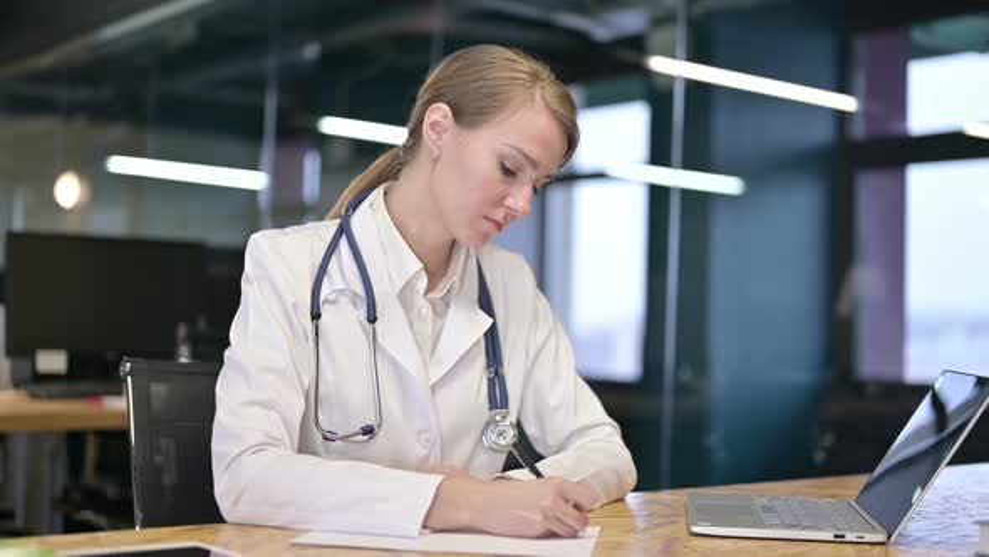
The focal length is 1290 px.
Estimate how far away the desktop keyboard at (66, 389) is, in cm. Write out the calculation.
Edges: (23, 389), (122, 389)
Actual size ~ 30.9 cm
Size in pixels = 122 - 23 = 99 px
Depth = focal length * actual size / size in pixels = 1290 * 30.9 / 99 = 402.6 cm
